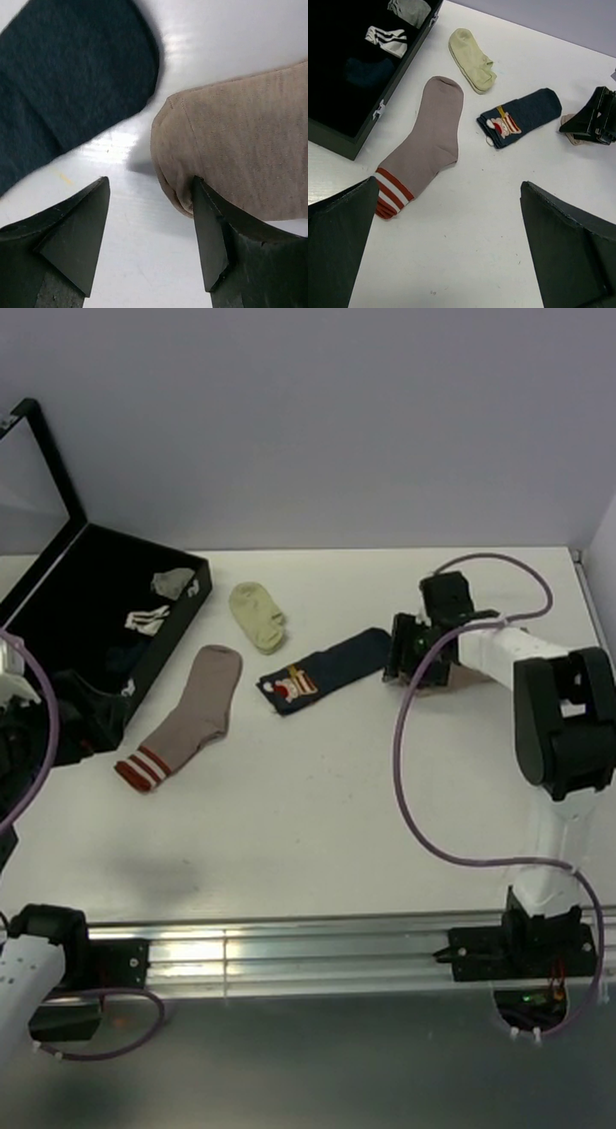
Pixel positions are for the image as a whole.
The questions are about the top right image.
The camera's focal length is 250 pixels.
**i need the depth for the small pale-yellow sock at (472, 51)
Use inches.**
21.8 inches

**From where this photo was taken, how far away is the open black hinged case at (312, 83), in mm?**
360 millimetres

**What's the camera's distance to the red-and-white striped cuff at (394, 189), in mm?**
393 millimetres

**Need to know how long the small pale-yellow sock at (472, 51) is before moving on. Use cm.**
14.7 centimetres

